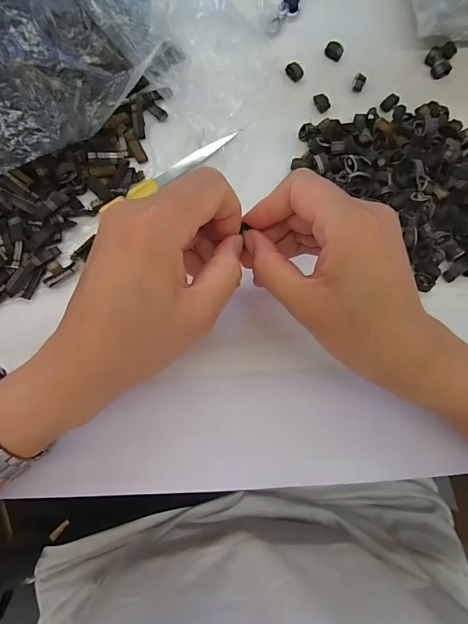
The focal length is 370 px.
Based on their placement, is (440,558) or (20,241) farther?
(440,558)

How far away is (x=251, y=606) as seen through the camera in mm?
256

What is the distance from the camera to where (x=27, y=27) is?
10.57 inches

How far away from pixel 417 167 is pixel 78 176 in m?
0.290

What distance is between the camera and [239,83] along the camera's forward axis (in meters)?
0.333

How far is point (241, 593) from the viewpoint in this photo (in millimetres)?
268

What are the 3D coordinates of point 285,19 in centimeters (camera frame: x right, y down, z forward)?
(5.2, -29.8, 37.7)

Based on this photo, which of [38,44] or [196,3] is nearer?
[38,44]

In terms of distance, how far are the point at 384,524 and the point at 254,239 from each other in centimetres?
36.4

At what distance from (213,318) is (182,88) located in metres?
0.249

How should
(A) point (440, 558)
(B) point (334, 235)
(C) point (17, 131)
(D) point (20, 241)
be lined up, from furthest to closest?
(A) point (440, 558) > (D) point (20, 241) > (C) point (17, 131) > (B) point (334, 235)

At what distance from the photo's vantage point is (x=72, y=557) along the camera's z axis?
1.271 feet

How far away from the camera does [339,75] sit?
36.2 cm

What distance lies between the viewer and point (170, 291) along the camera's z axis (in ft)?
0.632

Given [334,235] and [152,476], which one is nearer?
[334,235]

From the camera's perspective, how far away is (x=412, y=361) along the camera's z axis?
209mm

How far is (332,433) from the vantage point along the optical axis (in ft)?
1.042

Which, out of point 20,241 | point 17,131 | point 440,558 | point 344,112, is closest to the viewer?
point 17,131

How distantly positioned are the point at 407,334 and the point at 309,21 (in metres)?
0.355

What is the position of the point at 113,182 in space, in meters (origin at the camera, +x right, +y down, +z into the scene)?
(-0.105, -0.112, 0.320)

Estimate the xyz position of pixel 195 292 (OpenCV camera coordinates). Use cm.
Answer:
(-2.2, -1.1, 20.7)

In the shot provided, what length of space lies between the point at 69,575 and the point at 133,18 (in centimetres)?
52.8

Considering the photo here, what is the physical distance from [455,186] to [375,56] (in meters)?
0.166
